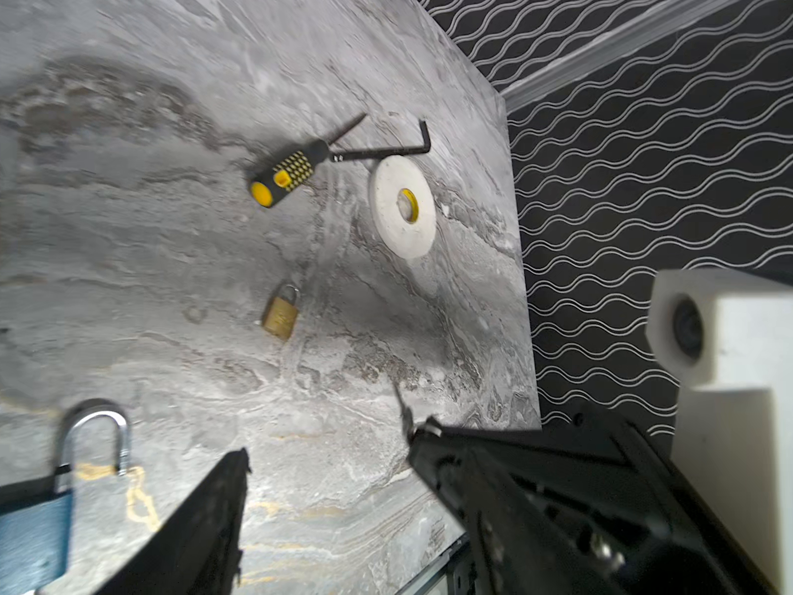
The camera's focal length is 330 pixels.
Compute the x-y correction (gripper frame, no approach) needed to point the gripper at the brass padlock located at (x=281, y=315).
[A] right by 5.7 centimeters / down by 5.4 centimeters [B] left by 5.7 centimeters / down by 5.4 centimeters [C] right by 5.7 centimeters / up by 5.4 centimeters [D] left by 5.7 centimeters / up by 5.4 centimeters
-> B
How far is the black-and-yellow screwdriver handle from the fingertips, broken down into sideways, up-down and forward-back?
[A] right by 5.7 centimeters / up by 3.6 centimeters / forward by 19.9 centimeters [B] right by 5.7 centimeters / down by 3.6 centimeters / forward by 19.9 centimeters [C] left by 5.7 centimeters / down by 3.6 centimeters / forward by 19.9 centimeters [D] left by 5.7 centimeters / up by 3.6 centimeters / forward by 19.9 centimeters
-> D
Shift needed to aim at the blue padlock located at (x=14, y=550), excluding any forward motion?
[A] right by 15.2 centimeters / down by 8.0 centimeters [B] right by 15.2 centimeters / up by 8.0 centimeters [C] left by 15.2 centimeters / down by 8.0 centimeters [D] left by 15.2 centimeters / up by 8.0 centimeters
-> C
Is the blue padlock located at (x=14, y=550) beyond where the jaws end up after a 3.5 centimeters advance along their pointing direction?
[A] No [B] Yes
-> A
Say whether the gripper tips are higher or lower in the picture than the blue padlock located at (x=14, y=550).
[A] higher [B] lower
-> A
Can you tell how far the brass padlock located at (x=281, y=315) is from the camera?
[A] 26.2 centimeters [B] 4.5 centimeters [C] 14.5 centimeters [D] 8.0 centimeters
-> A
